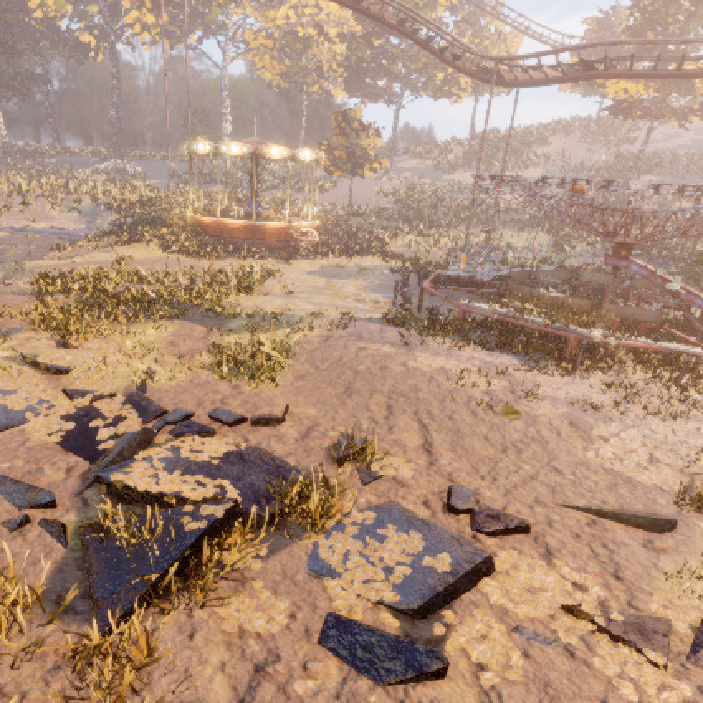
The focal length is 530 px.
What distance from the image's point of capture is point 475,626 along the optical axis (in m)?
4.99

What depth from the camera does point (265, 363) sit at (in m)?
11.3

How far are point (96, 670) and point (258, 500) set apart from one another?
117 inches

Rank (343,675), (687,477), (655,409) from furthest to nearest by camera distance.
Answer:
1. (655,409)
2. (687,477)
3. (343,675)

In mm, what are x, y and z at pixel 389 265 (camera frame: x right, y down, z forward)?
(1843, -4172, 27888)

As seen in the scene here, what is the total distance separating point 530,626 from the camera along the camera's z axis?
5.13 meters

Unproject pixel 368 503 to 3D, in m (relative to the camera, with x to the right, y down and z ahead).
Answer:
(0.21, 2.08, 6.98)

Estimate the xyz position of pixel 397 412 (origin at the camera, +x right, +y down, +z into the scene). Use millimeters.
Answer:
(831, 1175, 9744)

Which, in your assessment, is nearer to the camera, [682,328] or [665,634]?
[665,634]

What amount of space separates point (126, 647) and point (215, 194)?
44.6 meters

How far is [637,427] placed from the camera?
31.7 feet

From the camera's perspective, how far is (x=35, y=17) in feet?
217

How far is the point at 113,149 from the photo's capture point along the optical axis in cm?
6553

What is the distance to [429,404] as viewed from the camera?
9.90 metres

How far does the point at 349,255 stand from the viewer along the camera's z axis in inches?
1143

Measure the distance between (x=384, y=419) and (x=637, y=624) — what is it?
5.17m

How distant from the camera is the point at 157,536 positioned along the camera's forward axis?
5.22 meters

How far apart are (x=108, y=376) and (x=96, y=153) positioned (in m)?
76.5

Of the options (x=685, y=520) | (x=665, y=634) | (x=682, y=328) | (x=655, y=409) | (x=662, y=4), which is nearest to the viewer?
(x=665, y=634)

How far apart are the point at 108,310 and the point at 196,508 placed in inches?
378

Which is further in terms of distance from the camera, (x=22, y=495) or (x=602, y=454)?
(x=602, y=454)

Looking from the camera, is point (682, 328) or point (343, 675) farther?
point (682, 328)

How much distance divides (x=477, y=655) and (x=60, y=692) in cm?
363
